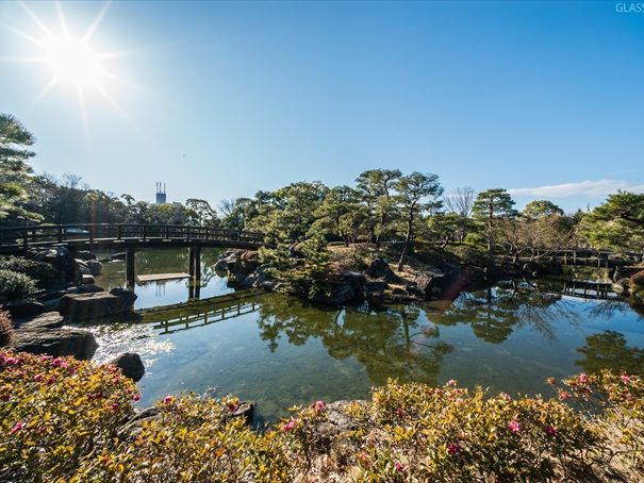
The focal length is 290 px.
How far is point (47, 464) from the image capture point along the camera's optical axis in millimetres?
2128

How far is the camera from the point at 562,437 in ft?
8.70

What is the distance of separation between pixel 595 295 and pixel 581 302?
10.5 feet

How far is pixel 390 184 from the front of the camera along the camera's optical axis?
76.0 ft

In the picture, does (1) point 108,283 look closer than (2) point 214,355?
No

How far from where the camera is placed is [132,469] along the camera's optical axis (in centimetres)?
214

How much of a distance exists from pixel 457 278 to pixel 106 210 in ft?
150

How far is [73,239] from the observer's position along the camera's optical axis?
51.4 feet

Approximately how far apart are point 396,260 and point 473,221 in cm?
1099

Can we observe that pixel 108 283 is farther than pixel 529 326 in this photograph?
Yes

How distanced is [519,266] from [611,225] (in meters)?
14.6

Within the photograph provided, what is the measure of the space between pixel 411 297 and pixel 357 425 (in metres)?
12.4

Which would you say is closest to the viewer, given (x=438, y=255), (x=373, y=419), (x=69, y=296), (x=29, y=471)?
(x=29, y=471)

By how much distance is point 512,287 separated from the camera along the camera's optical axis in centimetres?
1955

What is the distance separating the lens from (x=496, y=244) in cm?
2837

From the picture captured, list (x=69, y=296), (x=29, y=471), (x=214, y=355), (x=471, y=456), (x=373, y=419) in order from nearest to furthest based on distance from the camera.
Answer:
(x=29, y=471)
(x=471, y=456)
(x=373, y=419)
(x=214, y=355)
(x=69, y=296)

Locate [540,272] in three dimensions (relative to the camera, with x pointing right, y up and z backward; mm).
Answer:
(20169, -2890, -25232)

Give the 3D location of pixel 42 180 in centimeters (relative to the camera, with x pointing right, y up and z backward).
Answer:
(-3481, 766, -3771)

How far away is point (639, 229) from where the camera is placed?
10861 mm

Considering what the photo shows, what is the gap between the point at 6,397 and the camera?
2834 mm

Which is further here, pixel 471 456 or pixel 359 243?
pixel 359 243

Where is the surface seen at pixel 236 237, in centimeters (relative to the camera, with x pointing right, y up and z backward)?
(-634, 28, -2200)

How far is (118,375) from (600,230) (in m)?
17.0
